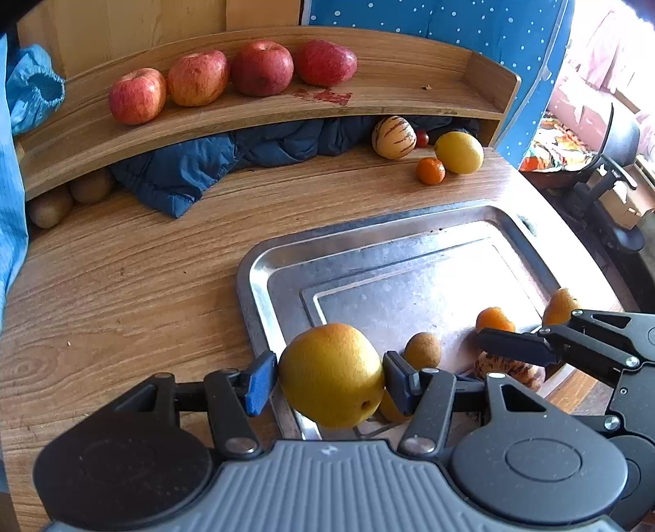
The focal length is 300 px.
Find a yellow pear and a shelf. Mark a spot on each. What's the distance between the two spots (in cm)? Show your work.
Yellow pear: pixel (331, 375), depth ≈ 12.2 cm
Shelf: pixel (409, 94), depth ≈ 32.3 cm
Difference across the image ≈ 29.6 cm
Depth difference = 32.3 − 12.2 = 20.1 cm
Straight-line distance = √(difference across the image² + depth difference²) = √(29.6² + 20.1²) = 35.8 cm
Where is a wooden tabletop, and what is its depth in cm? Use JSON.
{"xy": [122, 278], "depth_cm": 21.5}
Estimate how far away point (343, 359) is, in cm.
12.4
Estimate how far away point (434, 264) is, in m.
0.26
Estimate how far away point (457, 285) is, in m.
0.25
